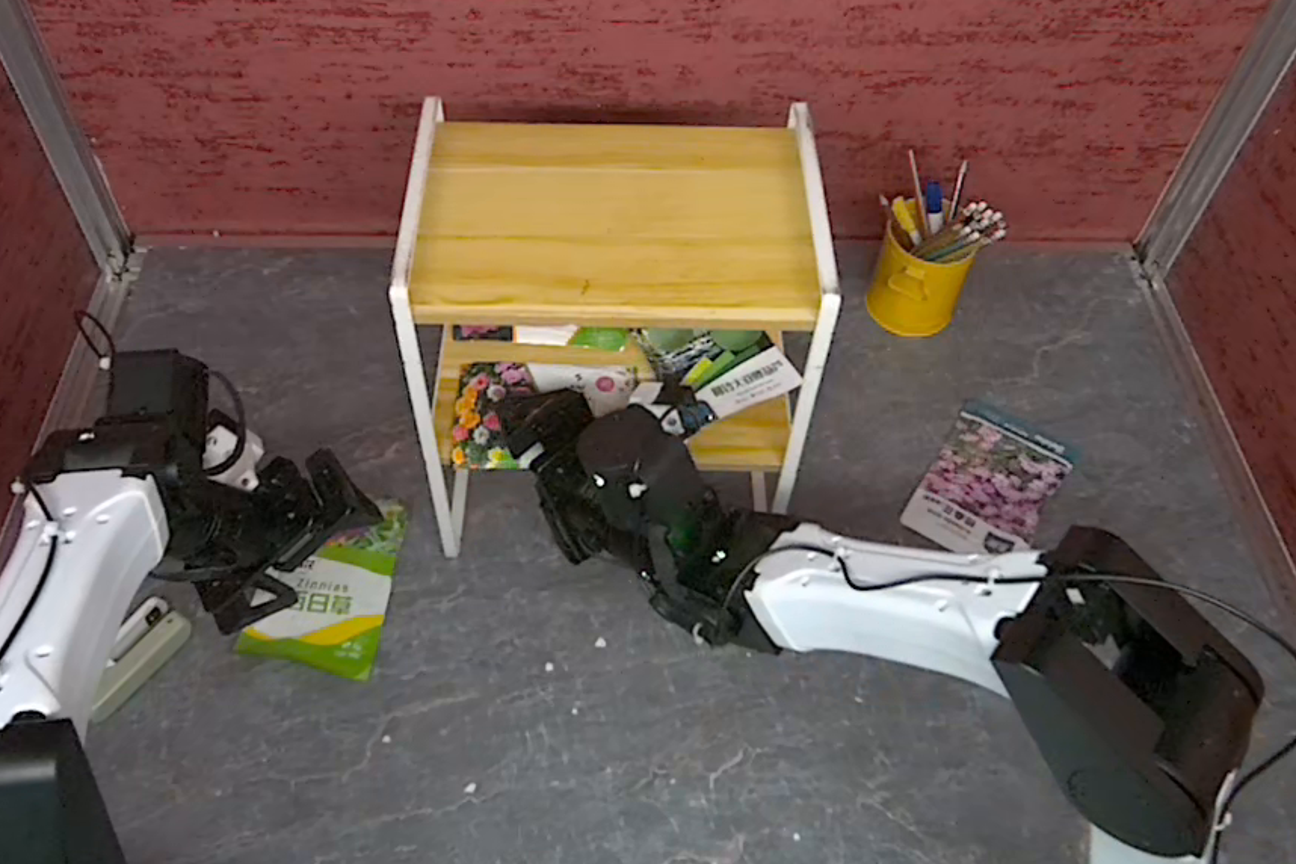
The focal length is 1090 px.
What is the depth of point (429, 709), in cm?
89.9
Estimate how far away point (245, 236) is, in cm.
125.0
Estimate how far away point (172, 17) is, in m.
1.04
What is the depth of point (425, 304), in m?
0.74
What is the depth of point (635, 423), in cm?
70.8
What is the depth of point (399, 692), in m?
0.91
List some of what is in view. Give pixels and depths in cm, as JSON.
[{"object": "yellow pen cup", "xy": [920, 281], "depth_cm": 108.8}]
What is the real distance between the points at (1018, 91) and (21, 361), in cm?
103.6
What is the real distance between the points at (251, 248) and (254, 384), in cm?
19.3
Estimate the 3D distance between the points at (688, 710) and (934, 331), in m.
0.49
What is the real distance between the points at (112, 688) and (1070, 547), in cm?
73.1
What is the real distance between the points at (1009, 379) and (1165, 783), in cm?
69.1
